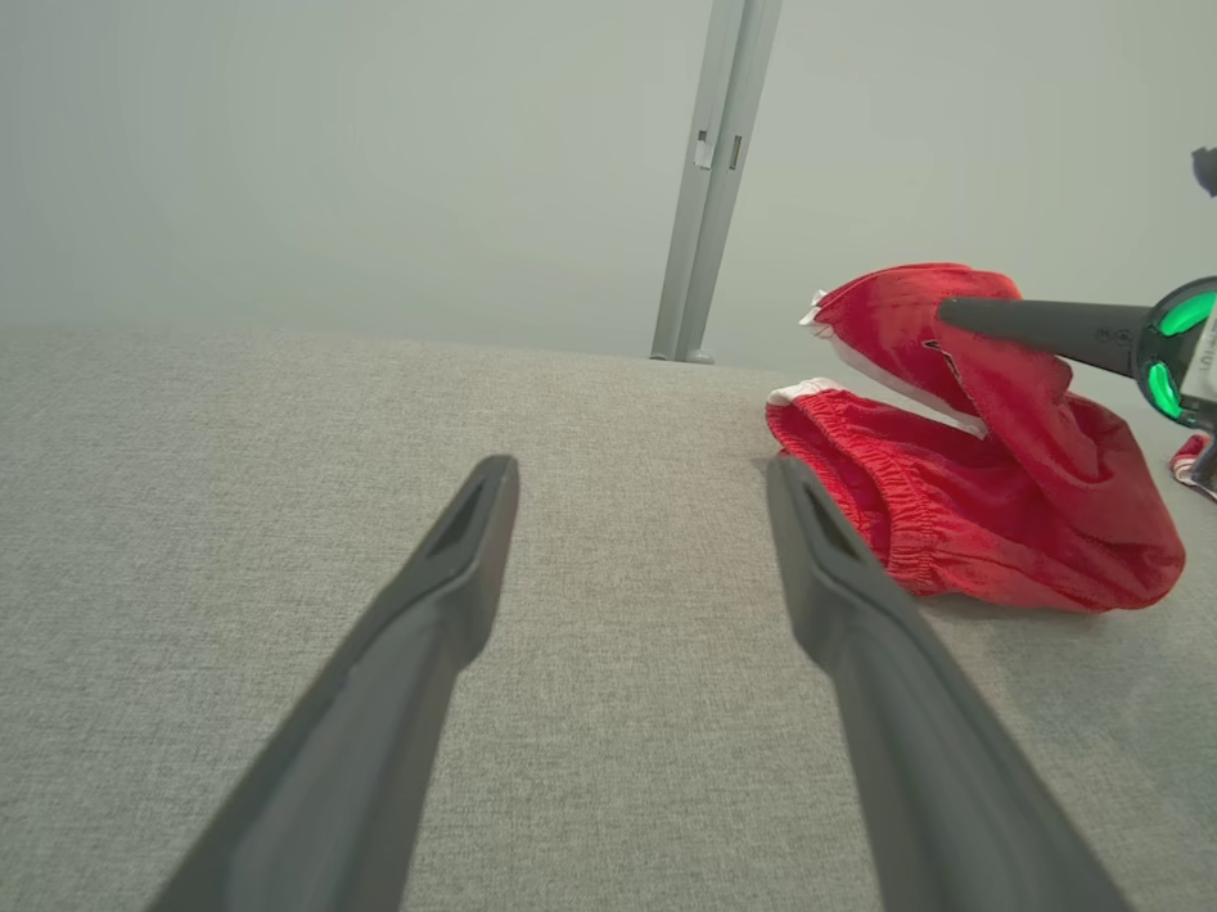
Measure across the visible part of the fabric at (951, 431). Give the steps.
Physical size ≈ 19.0 cm
Opposite edges: (836, 290), (1098, 612)
Apparent size = √((1098 − 836)² + (612 − 290)²) = 415 px
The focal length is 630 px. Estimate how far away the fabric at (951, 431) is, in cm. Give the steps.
Depth = focal length × physical size ÷ apparent size = 630 × 19.0 ÷ 415 = 28.8 cm
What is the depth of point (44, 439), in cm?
29.2
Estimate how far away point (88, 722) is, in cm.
18.6
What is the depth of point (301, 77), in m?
0.60
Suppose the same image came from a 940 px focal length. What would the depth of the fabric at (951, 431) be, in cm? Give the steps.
Depth = focal length × physical size ÷ apparent size = 940 × 19.0 ÷ 415 = 43.0 cm
